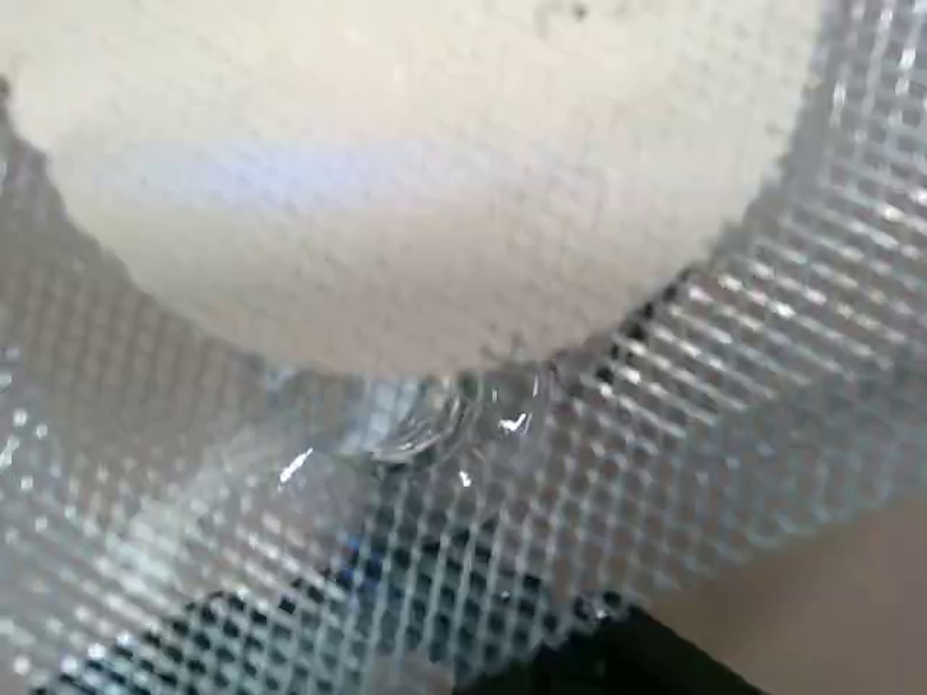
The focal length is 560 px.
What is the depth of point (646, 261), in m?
0.053
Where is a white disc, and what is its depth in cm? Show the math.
Position in the image: (413, 187)
Endpoints: (58, 186), (759, 186)
Apparent size = 759 - 58 = 701 px
Physical size: about 6.9 cm
Depth = focal length * physical size / apparent size = 560 * 6.9 / 701 = 5.5 cm
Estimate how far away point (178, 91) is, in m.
0.056
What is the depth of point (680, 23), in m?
0.053
